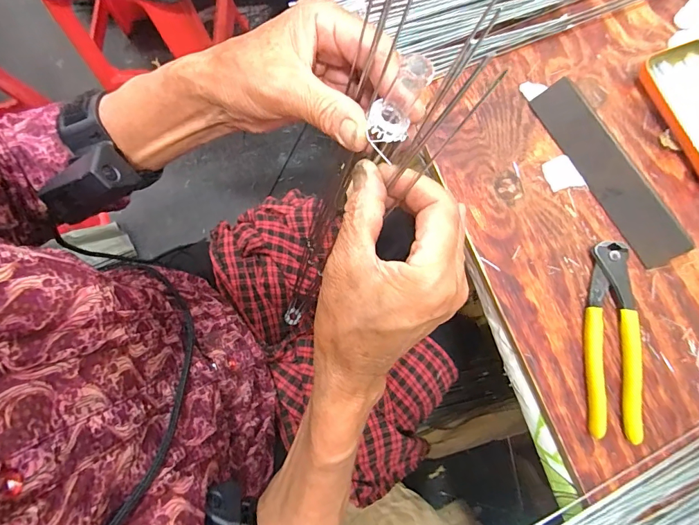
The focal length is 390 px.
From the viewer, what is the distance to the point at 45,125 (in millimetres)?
280

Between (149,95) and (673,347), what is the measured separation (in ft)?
1.518

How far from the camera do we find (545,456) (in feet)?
1.174

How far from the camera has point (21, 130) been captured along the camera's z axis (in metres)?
0.279

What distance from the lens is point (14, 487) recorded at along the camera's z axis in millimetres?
154

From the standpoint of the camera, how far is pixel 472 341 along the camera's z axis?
1.038m

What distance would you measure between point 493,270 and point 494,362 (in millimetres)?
708

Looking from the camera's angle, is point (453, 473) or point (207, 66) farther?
point (453, 473)

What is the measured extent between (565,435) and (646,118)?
32.1cm

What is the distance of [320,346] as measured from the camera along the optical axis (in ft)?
0.735

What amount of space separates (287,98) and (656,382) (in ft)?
1.231

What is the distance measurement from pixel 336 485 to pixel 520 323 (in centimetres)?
21.1

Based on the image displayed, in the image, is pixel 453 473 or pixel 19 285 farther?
pixel 453 473

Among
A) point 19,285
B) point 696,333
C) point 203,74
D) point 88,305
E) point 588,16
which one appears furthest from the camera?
point 588,16

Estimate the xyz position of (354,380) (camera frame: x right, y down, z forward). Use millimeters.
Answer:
(3, 66, 221)

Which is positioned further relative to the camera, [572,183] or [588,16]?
[588,16]

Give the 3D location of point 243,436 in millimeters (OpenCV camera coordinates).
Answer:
(-103, 168, 381)

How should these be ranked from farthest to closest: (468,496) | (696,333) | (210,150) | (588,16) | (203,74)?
1. (210,150)
2. (468,496)
3. (588,16)
4. (696,333)
5. (203,74)

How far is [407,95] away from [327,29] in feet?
0.194

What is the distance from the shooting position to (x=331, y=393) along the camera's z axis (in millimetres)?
223

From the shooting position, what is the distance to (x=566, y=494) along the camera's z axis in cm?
34.3

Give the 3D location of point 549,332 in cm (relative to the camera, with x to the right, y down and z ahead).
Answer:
(17.8, 6.2, 35.0)

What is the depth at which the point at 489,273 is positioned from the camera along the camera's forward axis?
36.4 centimetres
